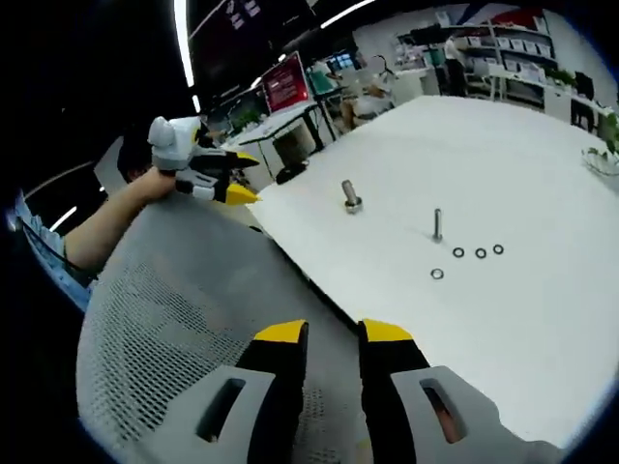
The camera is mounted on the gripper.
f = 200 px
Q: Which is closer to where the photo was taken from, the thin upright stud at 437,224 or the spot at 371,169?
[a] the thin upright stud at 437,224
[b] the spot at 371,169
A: a
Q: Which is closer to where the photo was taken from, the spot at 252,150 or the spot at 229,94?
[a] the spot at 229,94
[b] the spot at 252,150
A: b
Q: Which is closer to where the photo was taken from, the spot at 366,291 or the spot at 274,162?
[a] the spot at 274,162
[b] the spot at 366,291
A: b
